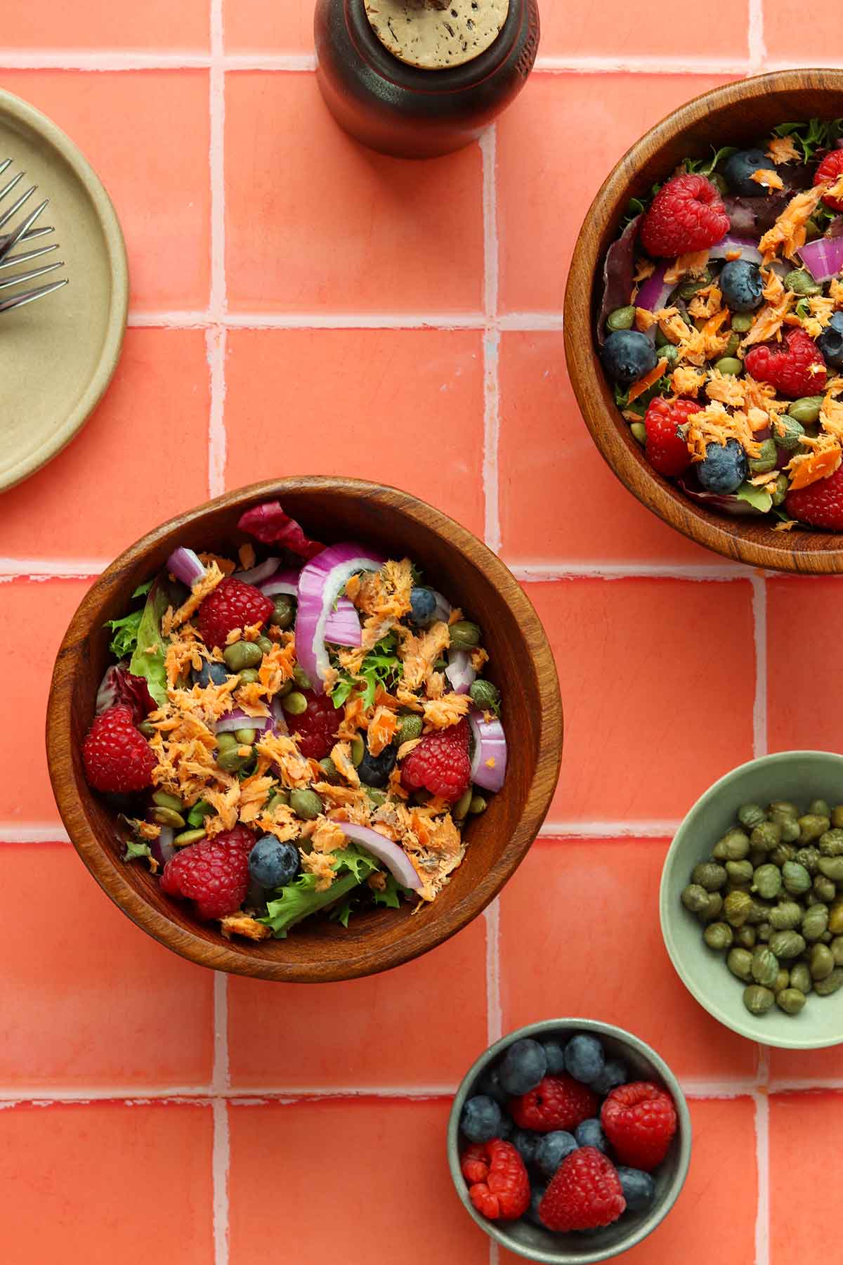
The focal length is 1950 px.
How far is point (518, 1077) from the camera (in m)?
0.649
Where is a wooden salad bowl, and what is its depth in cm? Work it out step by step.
Pixel: (483, 834)
Edge pixels: (96, 876), (525, 599)
Size in the image = sqrt((525 - 96)**2 + (876 - 599)**2) = 511 px
Physical size ~ 15.6 cm
Depth = focal length * physical size / size in the image = 1950 * 15.6 / 511 = 59.5 cm
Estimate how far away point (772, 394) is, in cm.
63.7
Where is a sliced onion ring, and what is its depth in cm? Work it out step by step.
Pixel: (322, 601)
Edge pixels: (302, 670), (346, 542)
Size in the image = sqrt((346 - 302)**2 + (670 - 542)**2) = 135 px
Physical size ~ 4.3 cm
Depth = focal length * physical size / size in the image = 1950 * 4.3 / 135 = 62.1 cm
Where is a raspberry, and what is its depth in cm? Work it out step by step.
Pixel: (684, 218)
Edge pixels: (643, 247), (716, 192)
Size in the image = sqrt((716 - 643)**2 + (247 - 192)**2) = 91 px
Physical size ~ 2.9 cm
Depth = focal length * physical size / size in the image = 1950 * 2.9 / 91 = 62.1 cm
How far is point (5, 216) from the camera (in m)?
0.661
